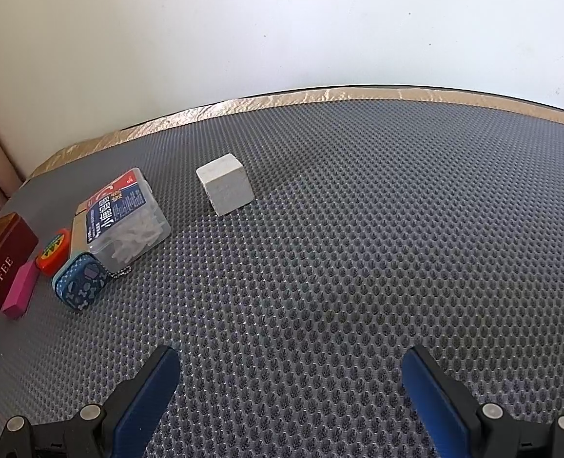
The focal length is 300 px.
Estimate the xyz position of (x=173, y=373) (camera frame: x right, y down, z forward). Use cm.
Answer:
(-4.0, 5.1, 9.5)

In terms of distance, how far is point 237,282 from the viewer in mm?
181

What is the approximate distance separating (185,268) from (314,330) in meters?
0.10

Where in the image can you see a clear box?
(121, 217)

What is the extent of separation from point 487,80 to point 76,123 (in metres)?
0.86

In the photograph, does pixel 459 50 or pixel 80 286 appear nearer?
pixel 80 286

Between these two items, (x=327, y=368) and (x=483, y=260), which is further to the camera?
(x=483, y=260)

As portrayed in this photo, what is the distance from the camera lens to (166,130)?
1.382 ft

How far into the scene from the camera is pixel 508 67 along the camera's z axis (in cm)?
33.8

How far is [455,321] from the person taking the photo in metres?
0.14

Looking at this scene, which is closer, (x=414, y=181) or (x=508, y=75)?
(x=414, y=181)

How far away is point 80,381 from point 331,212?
212 mm

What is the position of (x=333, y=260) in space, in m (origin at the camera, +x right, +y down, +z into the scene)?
(0.032, 0.019, 0.184)

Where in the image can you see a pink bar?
[20, 288]

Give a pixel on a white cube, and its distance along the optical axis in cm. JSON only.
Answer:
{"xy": [225, 189], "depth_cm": 22.5}

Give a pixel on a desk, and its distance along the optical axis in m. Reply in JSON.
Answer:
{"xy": [340, 253], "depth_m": 0.183}

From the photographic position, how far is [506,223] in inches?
7.01

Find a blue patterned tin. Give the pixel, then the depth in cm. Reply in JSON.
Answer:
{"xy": [81, 280], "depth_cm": 18.8}

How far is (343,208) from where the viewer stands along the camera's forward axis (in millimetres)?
212

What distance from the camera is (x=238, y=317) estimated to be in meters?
0.16

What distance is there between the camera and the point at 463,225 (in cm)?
18.1

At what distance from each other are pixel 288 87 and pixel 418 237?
0.38 meters
